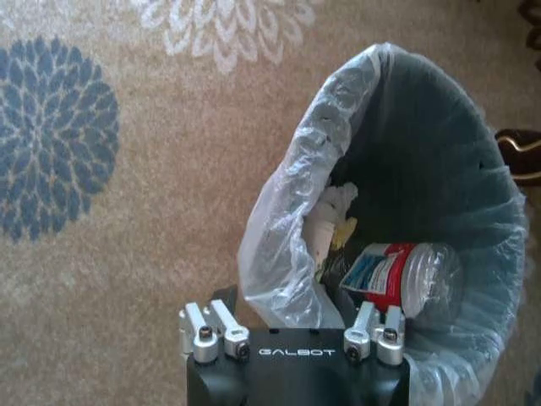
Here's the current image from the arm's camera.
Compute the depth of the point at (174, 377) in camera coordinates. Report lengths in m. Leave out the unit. 0.423
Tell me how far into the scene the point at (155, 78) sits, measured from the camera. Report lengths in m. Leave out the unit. 0.499
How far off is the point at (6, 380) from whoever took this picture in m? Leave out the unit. 0.385
